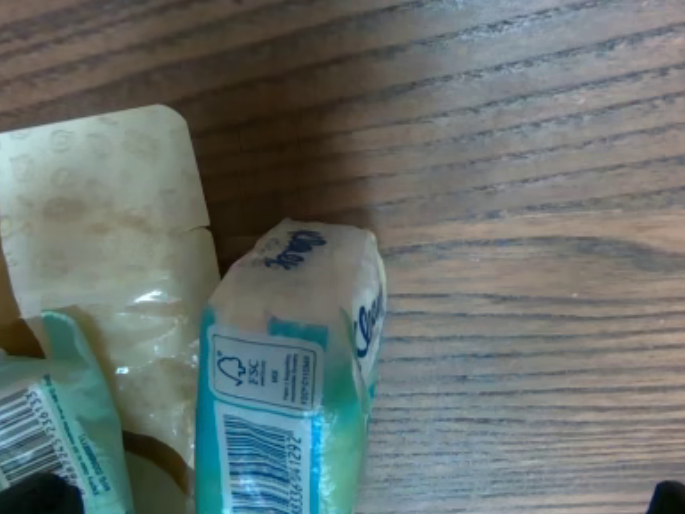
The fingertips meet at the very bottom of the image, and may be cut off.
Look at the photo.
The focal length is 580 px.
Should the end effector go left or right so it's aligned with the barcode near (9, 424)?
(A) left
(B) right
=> (A) left
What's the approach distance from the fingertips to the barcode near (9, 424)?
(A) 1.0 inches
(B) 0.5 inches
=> (A) 1.0 inches
